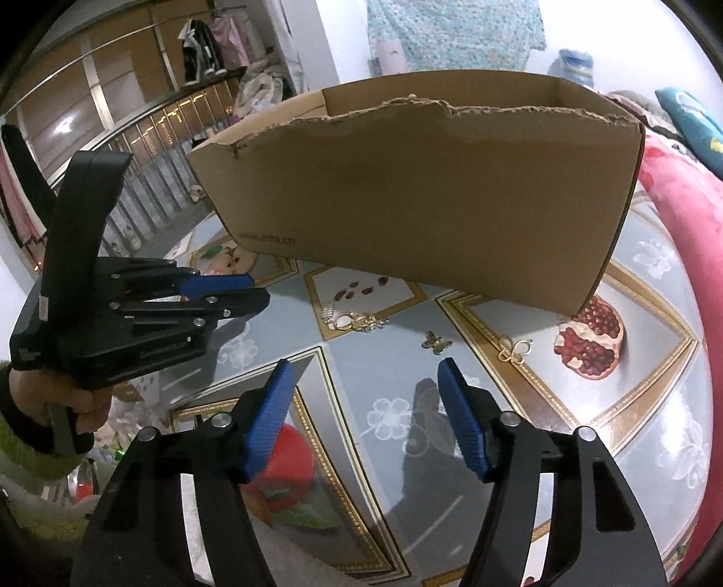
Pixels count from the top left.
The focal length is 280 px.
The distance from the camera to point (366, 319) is seven inches.
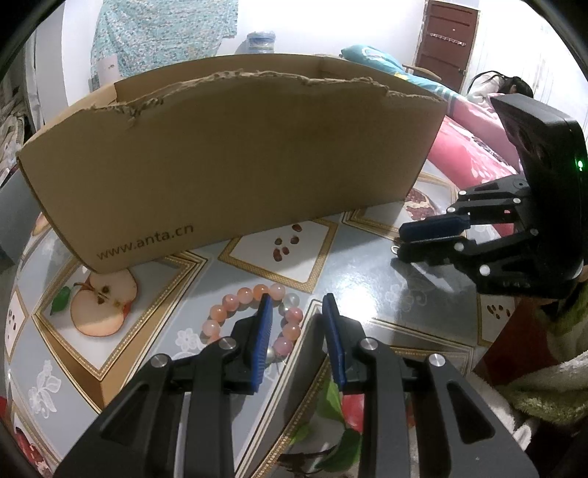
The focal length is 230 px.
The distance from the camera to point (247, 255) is six inches.
